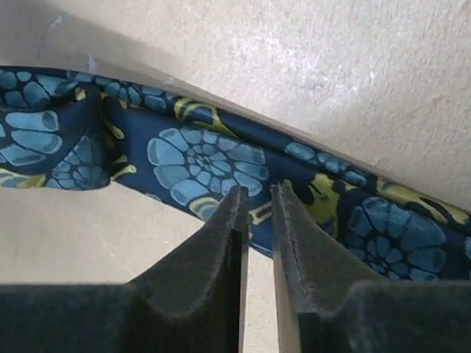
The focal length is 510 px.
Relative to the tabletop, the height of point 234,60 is 0 inches.
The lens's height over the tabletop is 5 inches.
